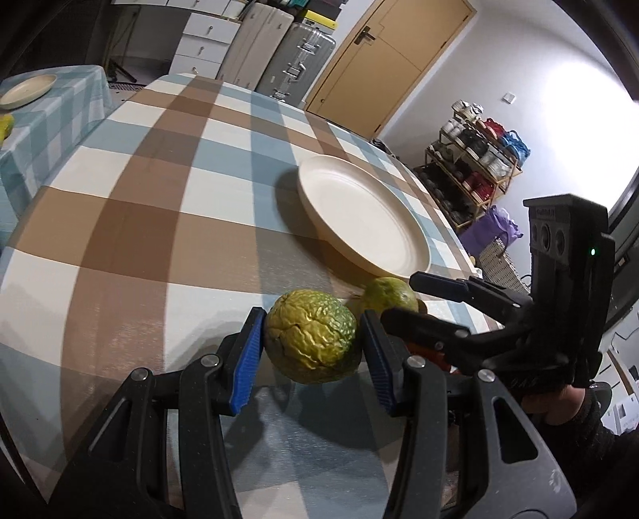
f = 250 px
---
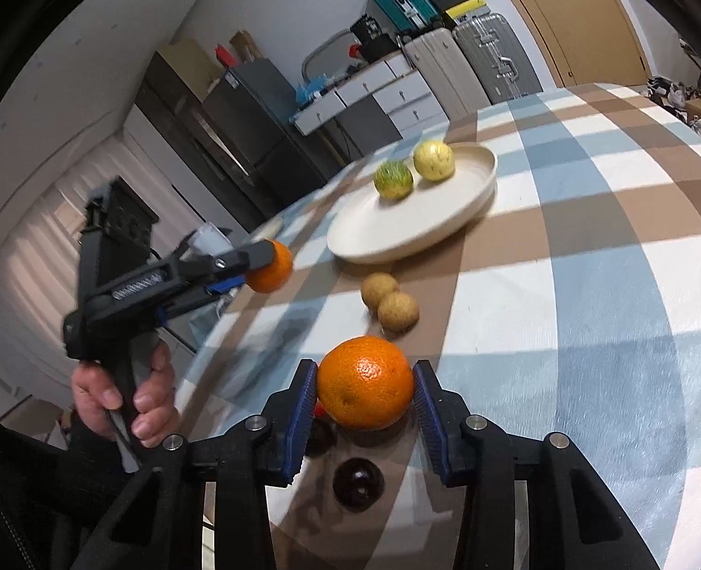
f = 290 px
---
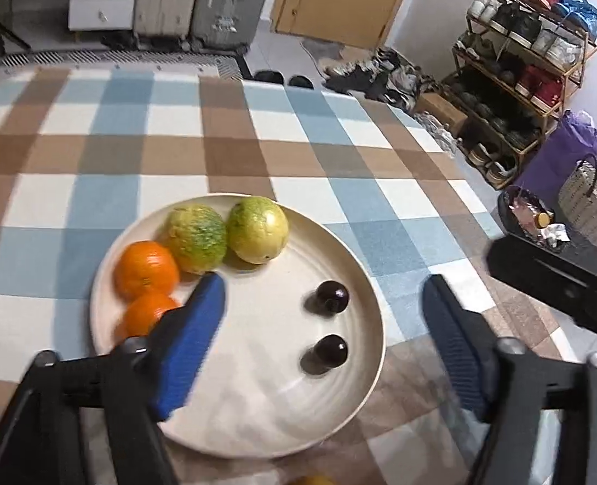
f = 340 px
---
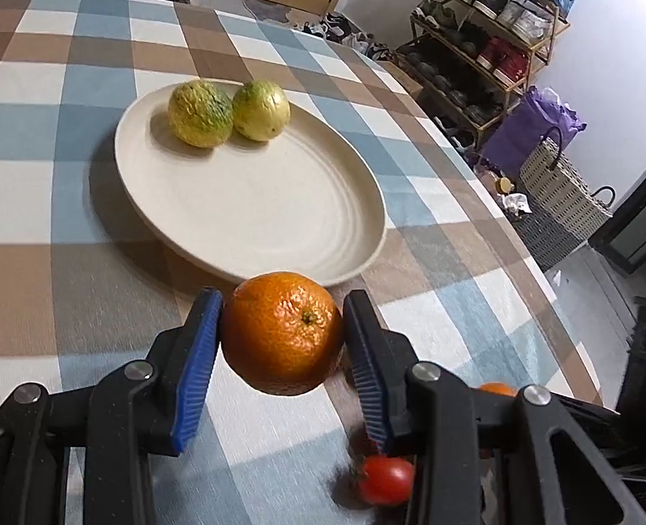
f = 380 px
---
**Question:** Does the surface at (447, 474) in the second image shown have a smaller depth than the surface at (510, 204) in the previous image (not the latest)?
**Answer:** Yep

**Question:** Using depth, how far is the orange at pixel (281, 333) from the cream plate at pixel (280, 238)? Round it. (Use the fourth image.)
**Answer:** Roughly 0.18 meters

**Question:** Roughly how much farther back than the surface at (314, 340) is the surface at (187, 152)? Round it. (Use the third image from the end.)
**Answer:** Roughly 2.39 meters

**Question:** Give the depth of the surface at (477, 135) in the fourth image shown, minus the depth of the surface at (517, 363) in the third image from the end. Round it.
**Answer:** 1.58 meters

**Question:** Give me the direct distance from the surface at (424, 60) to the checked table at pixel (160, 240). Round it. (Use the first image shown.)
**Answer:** Roughly 3.23 meters

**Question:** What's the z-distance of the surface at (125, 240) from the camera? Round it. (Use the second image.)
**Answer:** Roughly 0.18 meters

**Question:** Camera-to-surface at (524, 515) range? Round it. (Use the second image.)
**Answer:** Roughly 0.07 meters

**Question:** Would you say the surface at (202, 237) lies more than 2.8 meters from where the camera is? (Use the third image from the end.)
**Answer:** Nope

